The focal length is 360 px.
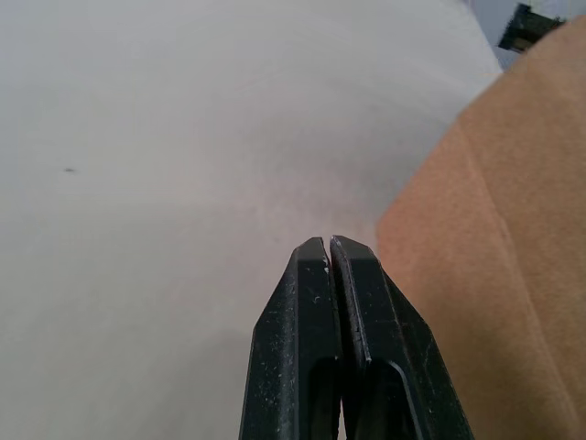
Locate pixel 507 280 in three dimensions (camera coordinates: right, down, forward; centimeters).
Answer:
(5.4, 1.6, 8.8)

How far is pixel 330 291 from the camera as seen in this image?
0.229 feet

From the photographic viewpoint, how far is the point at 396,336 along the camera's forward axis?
0.06m

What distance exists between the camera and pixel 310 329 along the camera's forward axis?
0.203 feet

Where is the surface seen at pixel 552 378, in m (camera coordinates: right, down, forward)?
(0.054, 0.033, 0.072)

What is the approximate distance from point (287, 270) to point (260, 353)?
0.02 metres

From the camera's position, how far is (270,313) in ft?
0.22

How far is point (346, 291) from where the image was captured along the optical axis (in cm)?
7.0

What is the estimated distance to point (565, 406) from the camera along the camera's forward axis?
6.9cm

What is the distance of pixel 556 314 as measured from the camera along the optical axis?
0.252 feet

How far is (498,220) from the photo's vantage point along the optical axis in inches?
3.91

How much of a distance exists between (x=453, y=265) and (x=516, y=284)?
0.082 ft

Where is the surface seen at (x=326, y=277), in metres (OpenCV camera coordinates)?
(0.007, 0.012, 0.071)

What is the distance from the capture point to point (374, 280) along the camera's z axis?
0.07 metres

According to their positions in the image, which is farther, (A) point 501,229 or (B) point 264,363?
(A) point 501,229

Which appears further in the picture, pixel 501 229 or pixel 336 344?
pixel 501 229

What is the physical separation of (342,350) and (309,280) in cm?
1.5

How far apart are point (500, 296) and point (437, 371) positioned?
4.2 cm

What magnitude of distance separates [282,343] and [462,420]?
0.101 feet
